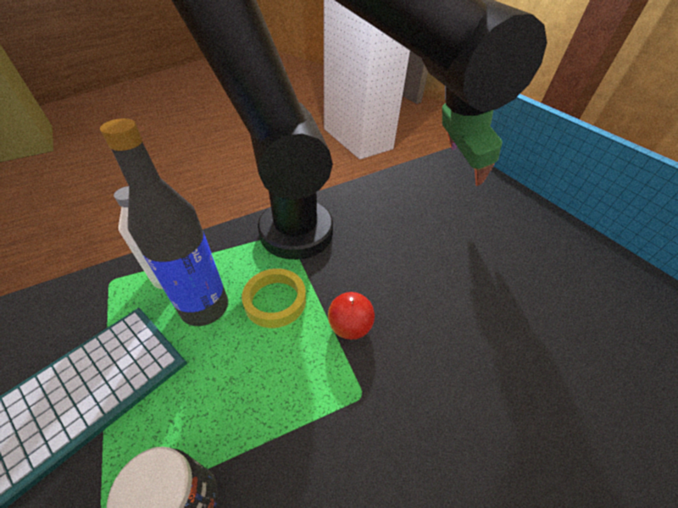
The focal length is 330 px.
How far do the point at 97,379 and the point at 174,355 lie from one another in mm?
93

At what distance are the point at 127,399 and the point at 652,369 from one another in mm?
729

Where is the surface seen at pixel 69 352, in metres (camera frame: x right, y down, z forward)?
(-0.374, 0.137, 0.454)

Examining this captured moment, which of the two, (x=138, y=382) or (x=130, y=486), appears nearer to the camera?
(x=130, y=486)

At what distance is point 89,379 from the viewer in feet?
1.41

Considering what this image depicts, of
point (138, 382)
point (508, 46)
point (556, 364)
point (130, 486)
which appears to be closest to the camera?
point (130, 486)

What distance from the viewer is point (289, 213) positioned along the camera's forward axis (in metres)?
0.56

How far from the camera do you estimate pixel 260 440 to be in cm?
40.1

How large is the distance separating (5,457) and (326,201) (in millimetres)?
605

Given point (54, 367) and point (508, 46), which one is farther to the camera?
point (54, 367)

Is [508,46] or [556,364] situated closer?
[508,46]

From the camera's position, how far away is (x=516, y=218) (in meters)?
0.70

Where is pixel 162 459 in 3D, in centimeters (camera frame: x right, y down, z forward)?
(-15.9, 18.5, 29.4)

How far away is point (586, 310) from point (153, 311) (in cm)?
70.8

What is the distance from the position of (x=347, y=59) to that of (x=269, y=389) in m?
1.98

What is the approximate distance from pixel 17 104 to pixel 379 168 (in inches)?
85.64

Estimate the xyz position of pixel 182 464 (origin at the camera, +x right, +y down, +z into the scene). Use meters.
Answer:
(-0.139, 0.188, 0.292)

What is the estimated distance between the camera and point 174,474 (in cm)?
28.7

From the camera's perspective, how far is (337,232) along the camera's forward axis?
2.153 ft

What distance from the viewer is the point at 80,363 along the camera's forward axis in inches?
17.37

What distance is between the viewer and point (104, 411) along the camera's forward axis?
402 millimetres

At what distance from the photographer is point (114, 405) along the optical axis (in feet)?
1.34

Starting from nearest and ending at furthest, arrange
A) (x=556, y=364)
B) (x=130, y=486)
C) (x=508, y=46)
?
(x=130, y=486) → (x=508, y=46) → (x=556, y=364)
